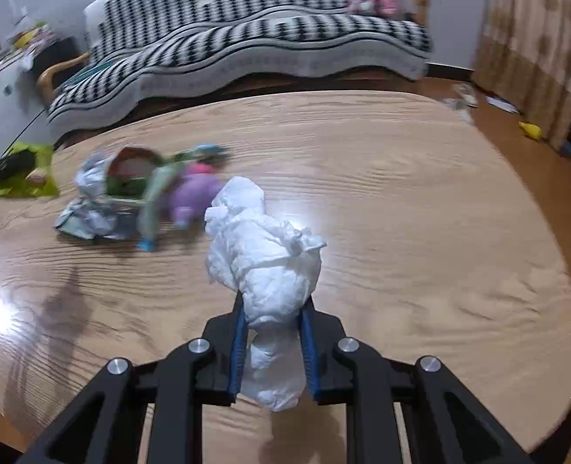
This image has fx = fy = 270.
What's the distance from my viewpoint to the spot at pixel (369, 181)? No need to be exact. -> about 11 inches
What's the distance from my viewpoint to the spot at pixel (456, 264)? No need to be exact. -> about 8 inches
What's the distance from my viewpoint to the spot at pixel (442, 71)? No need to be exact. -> about 57 inches
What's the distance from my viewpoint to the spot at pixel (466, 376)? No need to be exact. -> about 6 inches
